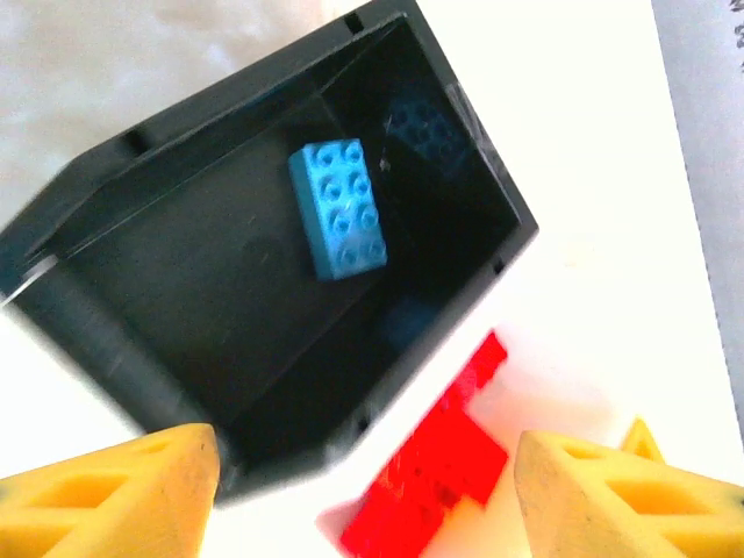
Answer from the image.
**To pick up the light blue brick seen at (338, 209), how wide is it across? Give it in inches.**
I'd say 1.4 in.

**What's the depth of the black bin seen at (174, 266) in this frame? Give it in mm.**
Estimated at 201 mm.

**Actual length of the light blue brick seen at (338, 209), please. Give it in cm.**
It's about 6.4 cm long.

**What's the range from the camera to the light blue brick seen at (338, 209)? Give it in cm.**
The camera is 22.2 cm from the light blue brick seen at (338, 209).

